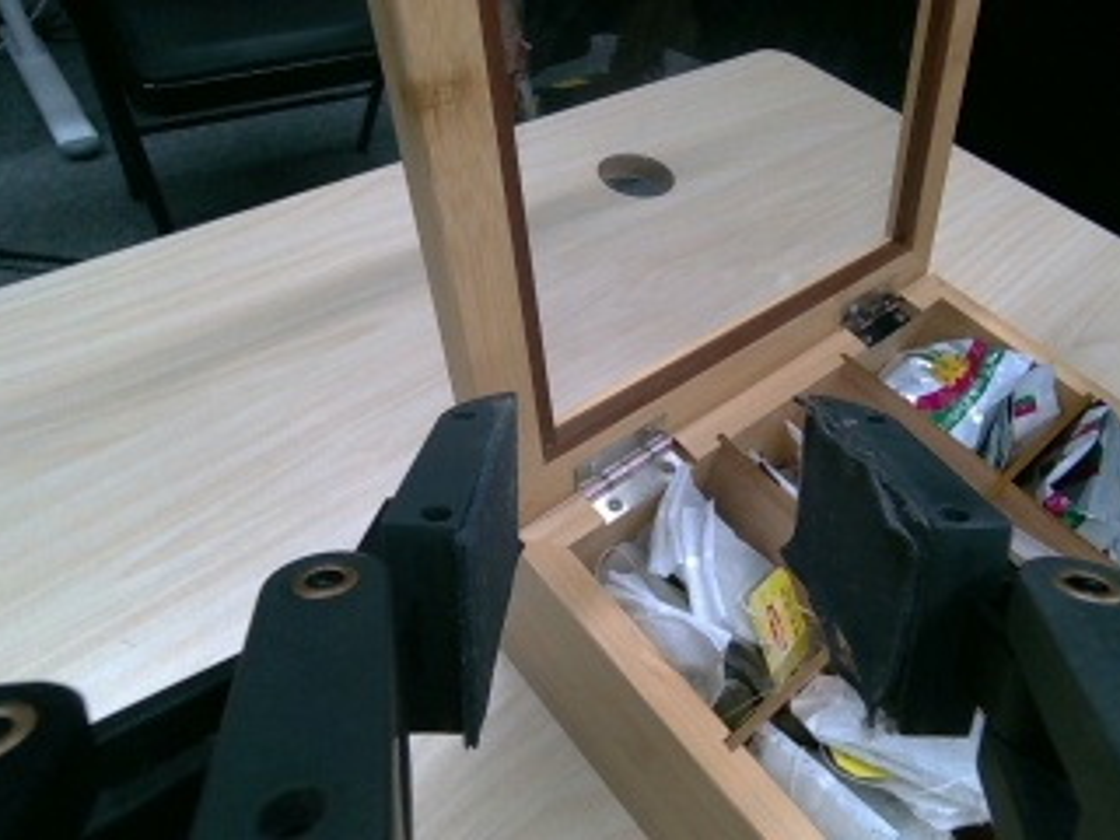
Moving the hinge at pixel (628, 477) toward the lid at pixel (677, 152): up or down, as seen in the picture?
Up.
If we moved the yellow tag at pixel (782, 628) instead of the camera, which way sideways would it need to go to be horizontally centred in the photo?
Left.
Would a 2 inches gap between the fingers be wide enough for the hinge? Return a boolean.
True
Hey, in this wrist-cam shot, is the lid down or up from the yellow tag?
Up.
